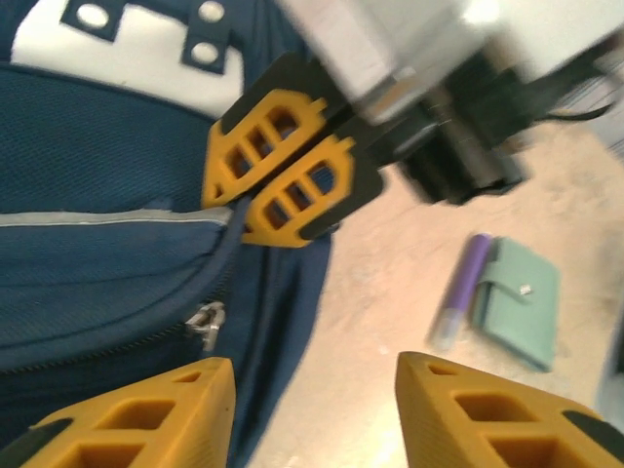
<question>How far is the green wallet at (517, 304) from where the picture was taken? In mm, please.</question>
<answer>approximately 332 millimeters</answer>
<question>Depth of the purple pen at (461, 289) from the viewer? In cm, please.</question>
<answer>approximately 32.6 centimeters</answer>
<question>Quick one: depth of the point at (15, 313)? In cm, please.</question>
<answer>approximately 10.1 centimeters</answer>
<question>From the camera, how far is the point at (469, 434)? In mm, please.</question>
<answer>approximately 58 millimeters</answer>
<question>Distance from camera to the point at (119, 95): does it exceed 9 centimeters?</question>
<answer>yes</answer>
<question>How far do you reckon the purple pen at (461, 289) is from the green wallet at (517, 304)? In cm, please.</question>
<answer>approximately 5.5 centimeters</answer>
